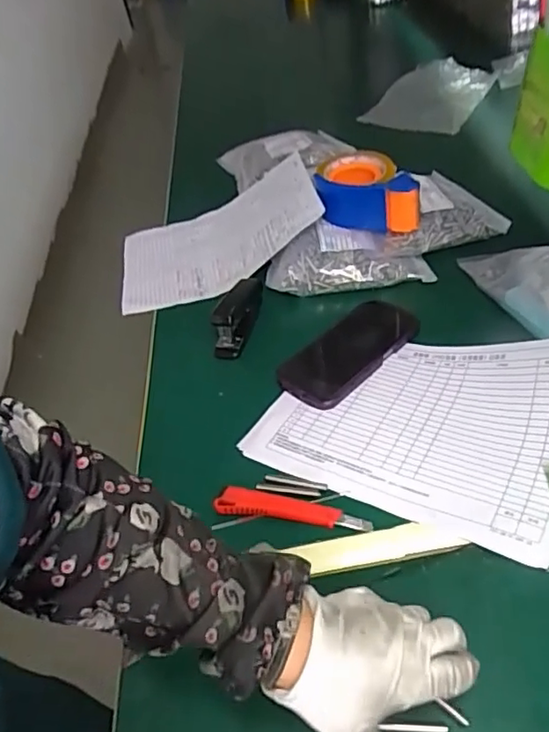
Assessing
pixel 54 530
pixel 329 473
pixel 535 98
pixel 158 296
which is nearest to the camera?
pixel 54 530

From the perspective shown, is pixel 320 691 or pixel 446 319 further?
pixel 446 319

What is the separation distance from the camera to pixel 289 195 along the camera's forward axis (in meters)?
0.83

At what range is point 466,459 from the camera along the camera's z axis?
51.8cm

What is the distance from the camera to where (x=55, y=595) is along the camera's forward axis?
1.079ft

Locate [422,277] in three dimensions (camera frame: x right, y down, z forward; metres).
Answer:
(0.189, -0.110, 0.728)

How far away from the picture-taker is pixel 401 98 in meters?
1.32

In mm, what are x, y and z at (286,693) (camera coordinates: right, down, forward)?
(8, 184, 319)

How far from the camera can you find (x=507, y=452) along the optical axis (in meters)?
0.51

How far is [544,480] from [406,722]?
226mm

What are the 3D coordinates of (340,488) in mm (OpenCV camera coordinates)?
(62, 111, 519)

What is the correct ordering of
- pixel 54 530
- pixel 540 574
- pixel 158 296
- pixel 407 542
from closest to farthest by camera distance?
pixel 54 530 < pixel 540 574 < pixel 407 542 < pixel 158 296

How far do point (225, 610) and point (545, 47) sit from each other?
390 mm

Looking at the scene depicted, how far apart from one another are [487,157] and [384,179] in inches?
12.84

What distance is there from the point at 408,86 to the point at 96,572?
4.287 feet

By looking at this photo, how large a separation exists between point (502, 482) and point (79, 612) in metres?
0.34

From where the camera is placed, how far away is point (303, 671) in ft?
1.05

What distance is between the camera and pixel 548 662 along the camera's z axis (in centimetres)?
37.9

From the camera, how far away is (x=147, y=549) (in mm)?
320

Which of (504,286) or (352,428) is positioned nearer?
(352,428)

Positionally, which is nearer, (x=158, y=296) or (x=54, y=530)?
(x=54, y=530)

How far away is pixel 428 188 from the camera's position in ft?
2.65

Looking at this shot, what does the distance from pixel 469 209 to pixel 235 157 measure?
434 millimetres
